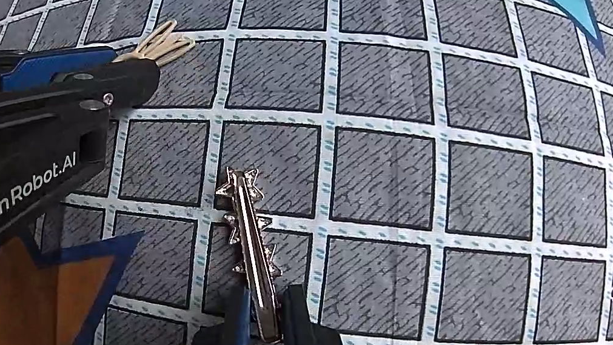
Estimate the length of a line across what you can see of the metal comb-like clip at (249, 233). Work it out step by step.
Physical size ≈ 6.5 cm
Endpoints: (234, 169), (275, 341)
Apparent size = √((275 − 234)² + (341 − 169)²) = 177 px
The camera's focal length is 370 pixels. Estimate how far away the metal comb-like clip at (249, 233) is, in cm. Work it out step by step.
Distance from the camera = focal length × physical size ÷ apparent size = 370 × 6.5 ÷ 177 = 13.6 cm
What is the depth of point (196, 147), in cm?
14.6
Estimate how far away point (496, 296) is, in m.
0.115
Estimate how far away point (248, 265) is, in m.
0.131
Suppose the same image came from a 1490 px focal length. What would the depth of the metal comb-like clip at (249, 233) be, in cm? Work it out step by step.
Distance from the camera = focal length × physical size ÷ apparent size = 1490 × 6.5 ÷ 177 = 54.7 cm
